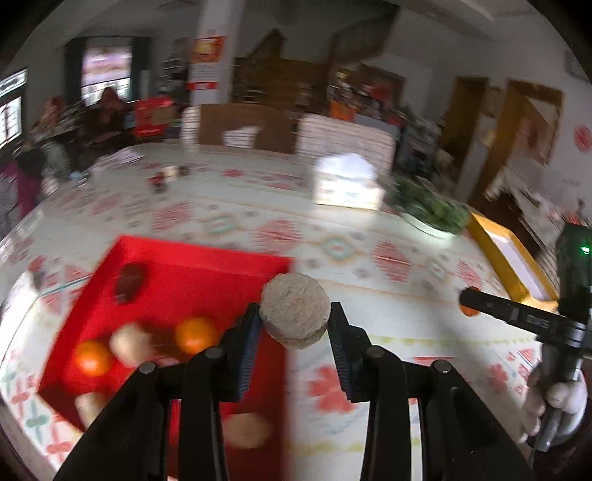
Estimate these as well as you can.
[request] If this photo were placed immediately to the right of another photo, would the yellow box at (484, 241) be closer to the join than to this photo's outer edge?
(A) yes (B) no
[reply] (B) no
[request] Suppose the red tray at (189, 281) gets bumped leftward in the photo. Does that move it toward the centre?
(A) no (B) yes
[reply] (A) no
